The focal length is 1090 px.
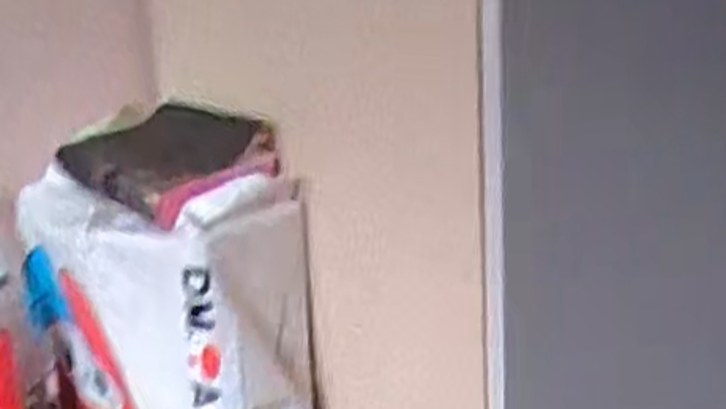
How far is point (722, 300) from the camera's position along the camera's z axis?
4.302 feet

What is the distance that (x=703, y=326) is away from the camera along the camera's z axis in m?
1.320

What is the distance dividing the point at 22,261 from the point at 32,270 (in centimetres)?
1.7

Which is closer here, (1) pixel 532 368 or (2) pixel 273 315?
(2) pixel 273 315

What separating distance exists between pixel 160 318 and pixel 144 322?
0.079 feet

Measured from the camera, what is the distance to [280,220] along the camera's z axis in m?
1.064

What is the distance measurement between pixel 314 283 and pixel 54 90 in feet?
1.140

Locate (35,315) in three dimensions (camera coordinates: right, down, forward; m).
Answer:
(-0.357, 0.121, 1.182)

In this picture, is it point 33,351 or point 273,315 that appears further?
point 33,351

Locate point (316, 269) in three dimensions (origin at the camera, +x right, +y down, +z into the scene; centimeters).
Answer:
(-4.6, 6.3, 106.4)

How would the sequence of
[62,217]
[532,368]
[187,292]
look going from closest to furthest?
[187,292] < [62,217] < [532,368]

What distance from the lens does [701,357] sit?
1.350m

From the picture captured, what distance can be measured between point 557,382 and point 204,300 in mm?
512

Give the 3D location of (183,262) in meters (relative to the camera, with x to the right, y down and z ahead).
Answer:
(-0.161, 0.053, 0.978)

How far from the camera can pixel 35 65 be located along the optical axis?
1.159 metres

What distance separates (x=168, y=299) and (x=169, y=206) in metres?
0.095

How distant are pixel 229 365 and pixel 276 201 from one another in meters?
0.165

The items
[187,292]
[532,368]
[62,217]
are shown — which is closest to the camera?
[187,292]

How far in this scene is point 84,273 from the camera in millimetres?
1054

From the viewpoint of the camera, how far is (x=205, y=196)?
1.018 metres

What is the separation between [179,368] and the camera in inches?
40.99

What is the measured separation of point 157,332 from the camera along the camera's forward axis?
1036mm

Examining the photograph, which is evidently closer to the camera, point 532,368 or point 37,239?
point 37,239
